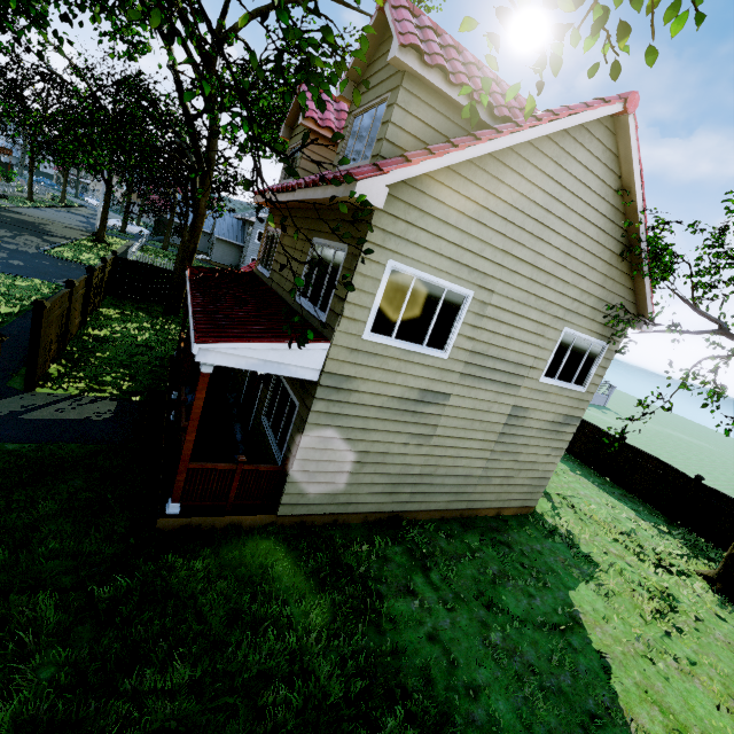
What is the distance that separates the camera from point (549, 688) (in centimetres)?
580

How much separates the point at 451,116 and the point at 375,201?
2280 millimetres

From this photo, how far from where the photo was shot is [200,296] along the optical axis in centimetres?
790

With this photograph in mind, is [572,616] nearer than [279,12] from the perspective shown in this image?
No

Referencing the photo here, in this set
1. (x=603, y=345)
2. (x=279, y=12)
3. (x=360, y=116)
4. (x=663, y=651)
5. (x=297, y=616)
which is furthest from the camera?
(x=603, y=345)

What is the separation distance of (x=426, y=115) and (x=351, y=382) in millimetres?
4546

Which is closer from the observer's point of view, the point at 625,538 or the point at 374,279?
the point at 374,279

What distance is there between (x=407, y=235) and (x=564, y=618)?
8.05 meters

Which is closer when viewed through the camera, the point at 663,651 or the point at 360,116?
the point at 360,116

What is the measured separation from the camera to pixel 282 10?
3.31 meters

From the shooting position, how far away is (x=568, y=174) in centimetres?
696

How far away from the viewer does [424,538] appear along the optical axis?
8.30 m

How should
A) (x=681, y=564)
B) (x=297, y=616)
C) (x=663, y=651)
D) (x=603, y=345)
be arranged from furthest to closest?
(x=681, y=564)
(x=603, y=345)
(x=663, y=651)
(x=297, y=616)

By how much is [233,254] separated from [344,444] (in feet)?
139

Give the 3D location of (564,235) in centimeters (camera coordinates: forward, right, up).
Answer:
(748, 403, 268)

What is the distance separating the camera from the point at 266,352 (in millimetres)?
5762

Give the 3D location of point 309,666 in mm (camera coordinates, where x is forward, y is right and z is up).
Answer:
(4926, -777, -4025)

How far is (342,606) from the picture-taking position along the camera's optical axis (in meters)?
5.95

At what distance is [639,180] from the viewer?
24.4 ft

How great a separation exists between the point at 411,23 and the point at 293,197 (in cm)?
368

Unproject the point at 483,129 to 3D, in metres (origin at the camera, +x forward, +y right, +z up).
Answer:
(6.39, 2.03, 4.14)

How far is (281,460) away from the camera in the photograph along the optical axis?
721 cm

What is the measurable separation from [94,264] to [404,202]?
2658 centimetres
